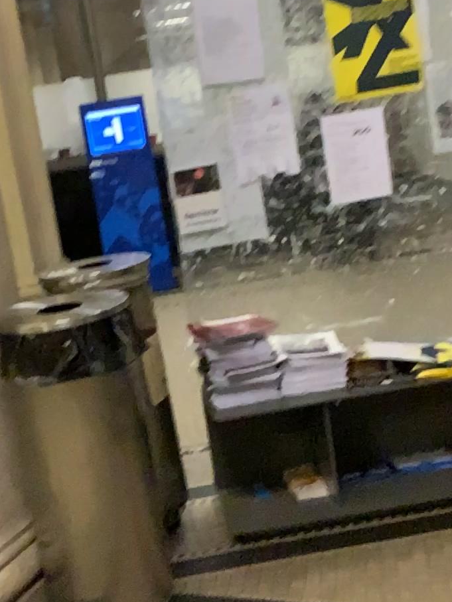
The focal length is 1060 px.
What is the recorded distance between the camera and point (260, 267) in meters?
3.59

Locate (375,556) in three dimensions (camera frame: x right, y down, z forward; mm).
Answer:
(434, 746, 3126)

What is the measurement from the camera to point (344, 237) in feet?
11.8

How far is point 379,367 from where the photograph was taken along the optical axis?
11.8ft

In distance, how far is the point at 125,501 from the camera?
2.74 m

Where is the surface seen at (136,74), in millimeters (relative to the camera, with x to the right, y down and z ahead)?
(-290, -733, 3382)

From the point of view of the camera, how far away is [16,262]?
318cm

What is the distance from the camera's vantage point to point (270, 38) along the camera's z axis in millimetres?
3429

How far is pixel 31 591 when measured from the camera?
9.54 feet

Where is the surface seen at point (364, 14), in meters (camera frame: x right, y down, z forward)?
(0.45, -0.94, 3.44)

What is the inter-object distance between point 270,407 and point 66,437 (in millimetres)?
949

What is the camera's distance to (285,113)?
11.4ft

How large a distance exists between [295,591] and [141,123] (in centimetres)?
150

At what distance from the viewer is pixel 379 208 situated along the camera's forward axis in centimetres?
359
